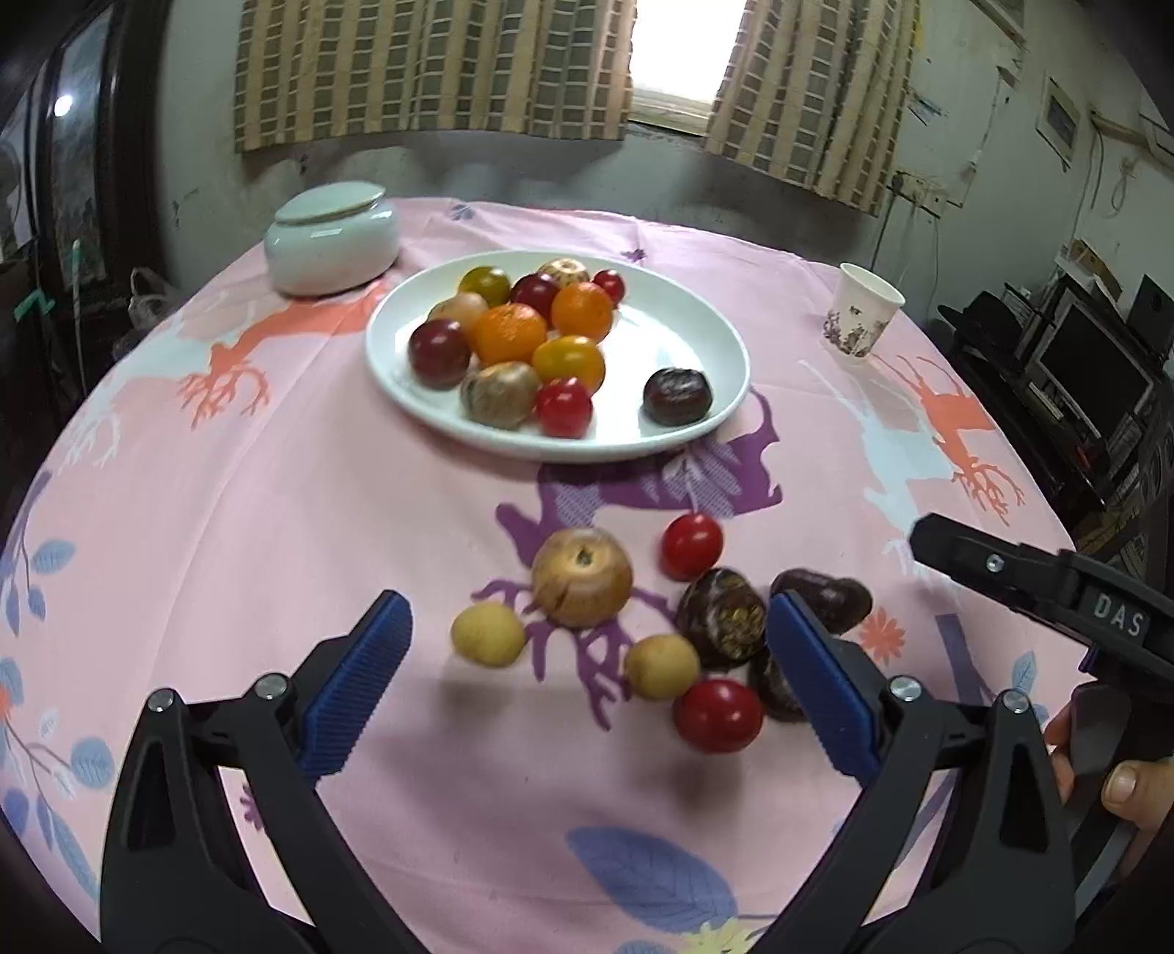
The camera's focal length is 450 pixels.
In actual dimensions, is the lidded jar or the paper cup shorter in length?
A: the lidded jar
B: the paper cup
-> B
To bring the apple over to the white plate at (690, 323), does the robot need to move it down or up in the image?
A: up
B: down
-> A
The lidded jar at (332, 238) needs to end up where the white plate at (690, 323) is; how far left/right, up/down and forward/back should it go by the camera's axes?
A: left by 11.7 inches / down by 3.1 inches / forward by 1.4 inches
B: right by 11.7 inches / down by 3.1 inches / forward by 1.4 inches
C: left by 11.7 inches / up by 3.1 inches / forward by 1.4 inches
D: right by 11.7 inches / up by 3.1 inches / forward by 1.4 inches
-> B
